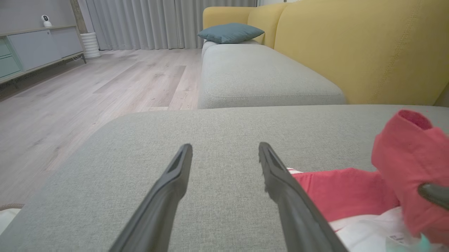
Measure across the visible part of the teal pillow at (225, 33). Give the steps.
Actual size ≈ 65.4 cm
Endpoints: (197, 34), (264, 32)
Size in the image = √((264 - 197)² + (34 - 32)²) = 67 px
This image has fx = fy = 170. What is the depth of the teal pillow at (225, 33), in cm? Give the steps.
Depth = focal length × actual size / size in the image = 170 × 65.4 / 67 = 165.9 cm
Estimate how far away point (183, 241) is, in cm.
17.6
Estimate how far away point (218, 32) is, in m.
1.537
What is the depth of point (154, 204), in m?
0.064
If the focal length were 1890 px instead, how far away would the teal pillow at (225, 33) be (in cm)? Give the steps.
Depth = focal length × actual size / size in the image = 1890 × 65.4 / 67 = 1844.9 cm
